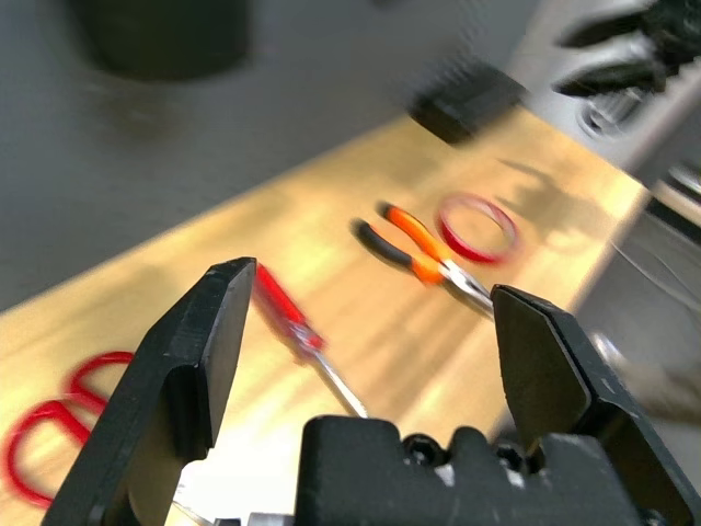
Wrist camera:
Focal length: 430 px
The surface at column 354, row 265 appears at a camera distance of 38.3cm.
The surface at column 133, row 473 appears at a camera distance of 6.6cm.
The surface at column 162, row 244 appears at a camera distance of 35.0cm.
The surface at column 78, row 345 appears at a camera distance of 29.9cm.
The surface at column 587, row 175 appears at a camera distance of 53.8cm.
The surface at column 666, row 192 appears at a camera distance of 154.2cm.
